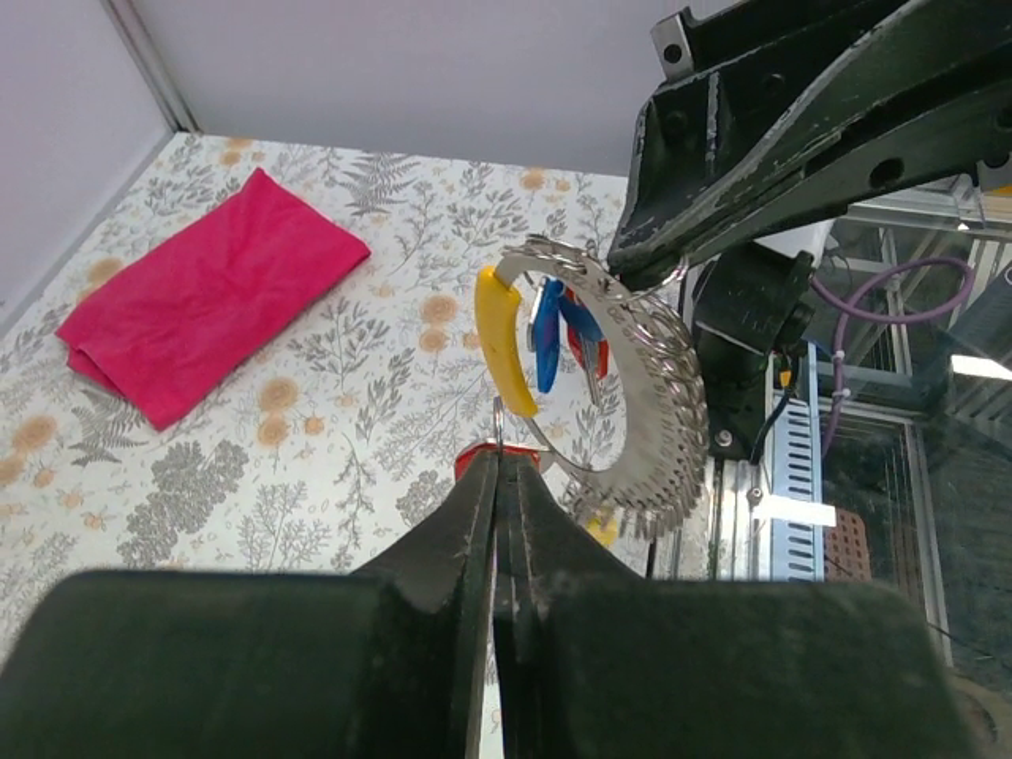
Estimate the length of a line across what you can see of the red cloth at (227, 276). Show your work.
Physical size ≈ 29.5 cm
Edges: (103, 384), (309, 206)
Size in pixels = √((309 - 103)² + (384 - 206)²) = 272 px
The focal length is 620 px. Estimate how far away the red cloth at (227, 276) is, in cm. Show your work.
Depth = focal length × physical size / size in pixels = 620 × 29.5 / 272 = 67.2 cm
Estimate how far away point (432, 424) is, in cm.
57.1
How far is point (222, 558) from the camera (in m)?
0.509
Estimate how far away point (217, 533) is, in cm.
52.2
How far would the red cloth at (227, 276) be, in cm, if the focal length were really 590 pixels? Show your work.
Depth = focal length × physical size / size in pixels = 590 × 29.5 / 272 = 64.0 cm
